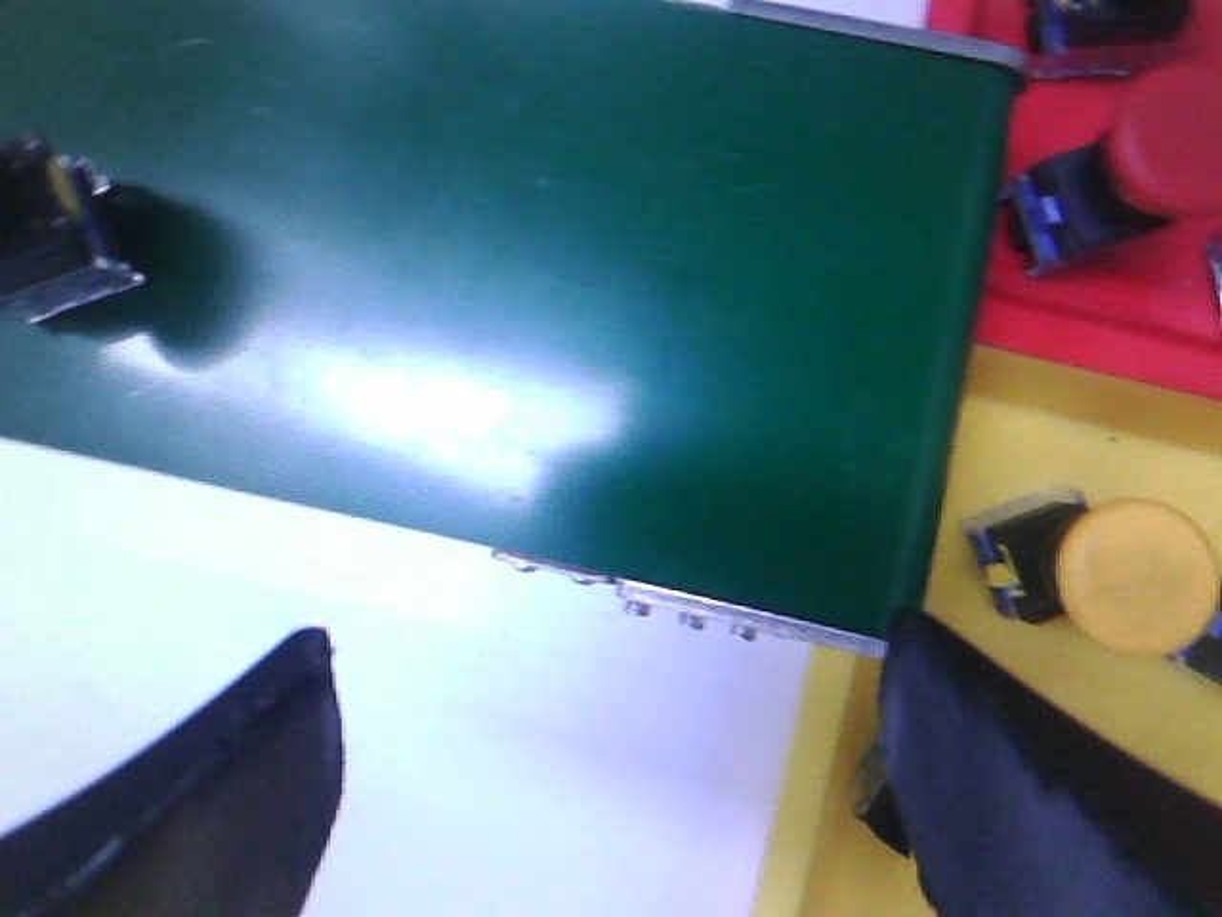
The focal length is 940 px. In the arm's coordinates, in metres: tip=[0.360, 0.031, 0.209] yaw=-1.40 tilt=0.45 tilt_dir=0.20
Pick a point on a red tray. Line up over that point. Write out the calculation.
Red tray: at (1131, 314)
Going straight down, the gripper lands at: (632, 608)
Offset right in the picture ≈ 0.161 m
Offset up in the picture ≈ 0.084 m
Picture right, in the arm's axes = (cos(yaw), sin(yaw)) = (cos(-1.40), sin(-1.40)) = (0.170, -0.985)
Picture up, in the arm's axes = (-sin(yaw), cos(yaw)) = (0.985, 0.170)
Move = offset right · picture right + offset up · picture up = 0.161 · (0.170, -0.985) + 0.084 · (0.985, 0.170) = (0.110, -0.144) m
Target = tip + move = (0.360, 0.031) + (0.110, -0.144) = (0.470, -0.113) m
Length of the move = √(0.110² + (-0.144)²) = 0.181 m
Lined up to begin with (within 0.02 m)? 0.181 ≥ 0.02, so no
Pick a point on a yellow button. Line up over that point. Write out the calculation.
Yellow button: at (1135, 562)
Going straight down, the gripper lands at: (632, 608)
Offset right in the picture ≈ 0.121 m
Offset up in the picture ≈ 0.010 m
Picture right, in the arm's axes = (cos(yaw), sin(yaw)) = (cos(-1.40), sin(-1.40)) = (0.170, -0.985)
Picture up, in the arm's axes = (-sin(yaw), cos(yaw)) = (0.985, 0.170)
Move = offset right · picture right + offset up · picture up = 0.121 · (0.170, -0.985) + 0.010 · (0.985, 0.170) = (0.030, -0.117) m
Target = tip + move = (0.360, 0.031) + (0.030, -0.117) = (0.390, -0.086) m
Length of the move = √(0.030² + (-0.117)²) = 0.121 m
Lined up to begin with (within 0.02 m)? 0.121 ≥ 0.02, so no
